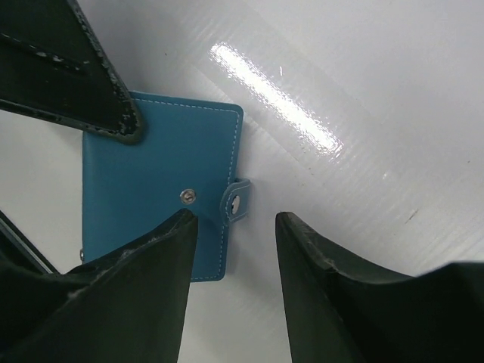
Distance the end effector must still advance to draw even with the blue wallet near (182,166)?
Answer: 2.2 centimetres
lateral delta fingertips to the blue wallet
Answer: Left by 2.7 centimetres
